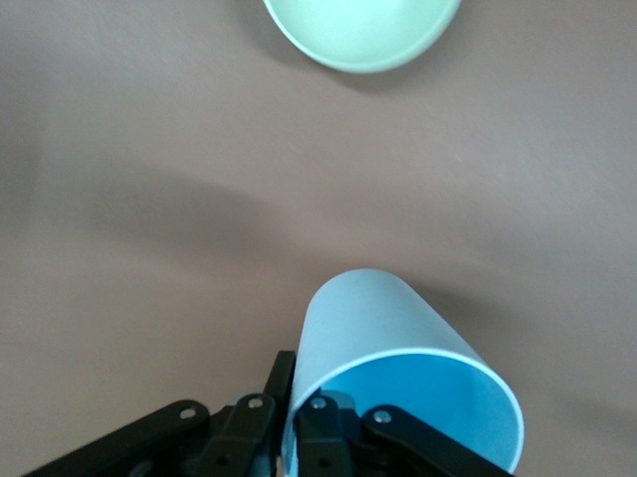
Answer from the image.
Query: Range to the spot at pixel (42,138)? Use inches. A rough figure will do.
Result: 12 inches
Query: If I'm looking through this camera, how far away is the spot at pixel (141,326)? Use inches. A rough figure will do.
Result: 14 inches
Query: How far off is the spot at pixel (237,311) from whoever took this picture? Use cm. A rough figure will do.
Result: 36 centimeters
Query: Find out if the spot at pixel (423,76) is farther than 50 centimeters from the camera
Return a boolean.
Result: false
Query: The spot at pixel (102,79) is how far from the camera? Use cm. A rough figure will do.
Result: 30 centimeters
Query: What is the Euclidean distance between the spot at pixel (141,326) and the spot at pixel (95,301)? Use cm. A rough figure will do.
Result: 5 centimeters
